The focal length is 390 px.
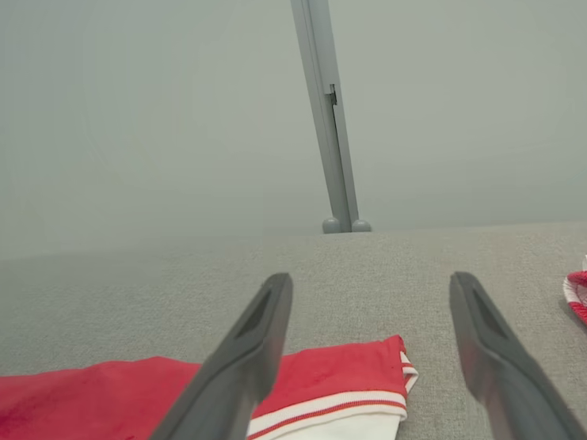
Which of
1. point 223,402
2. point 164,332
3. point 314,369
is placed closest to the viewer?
point 223,402

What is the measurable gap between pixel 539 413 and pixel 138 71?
0.880 metres

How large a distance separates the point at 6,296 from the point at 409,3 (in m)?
0.683

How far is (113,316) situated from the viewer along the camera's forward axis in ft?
1.332

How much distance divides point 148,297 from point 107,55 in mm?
582

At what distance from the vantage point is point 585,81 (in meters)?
0.568

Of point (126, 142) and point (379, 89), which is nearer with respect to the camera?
point (379, 89)

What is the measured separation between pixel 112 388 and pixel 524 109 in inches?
26.76

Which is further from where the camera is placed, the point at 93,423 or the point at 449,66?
the point at 449,66

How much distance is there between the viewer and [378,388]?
226 mm

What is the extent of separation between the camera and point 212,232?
93.0cm

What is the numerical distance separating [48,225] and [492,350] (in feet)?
3.837

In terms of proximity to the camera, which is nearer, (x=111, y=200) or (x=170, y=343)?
(x=170, y=343)

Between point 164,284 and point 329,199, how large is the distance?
0.438 m

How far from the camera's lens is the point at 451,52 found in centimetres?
61.7

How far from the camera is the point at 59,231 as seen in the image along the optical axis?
105.8cm

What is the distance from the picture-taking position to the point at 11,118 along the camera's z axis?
0.943 m

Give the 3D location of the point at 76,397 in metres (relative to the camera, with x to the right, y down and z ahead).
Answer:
(-0.148, 0.123, 0.285)

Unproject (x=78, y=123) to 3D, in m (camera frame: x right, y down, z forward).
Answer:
(-0.437, -0.196, 0.901)

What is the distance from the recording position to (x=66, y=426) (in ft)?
0.879

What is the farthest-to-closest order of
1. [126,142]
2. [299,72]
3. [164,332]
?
[126,142] > [299,72] > [164,332]

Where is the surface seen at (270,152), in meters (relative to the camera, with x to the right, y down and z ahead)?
(-0.044, -0.133, 0.807)

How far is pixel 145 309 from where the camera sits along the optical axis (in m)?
0.406
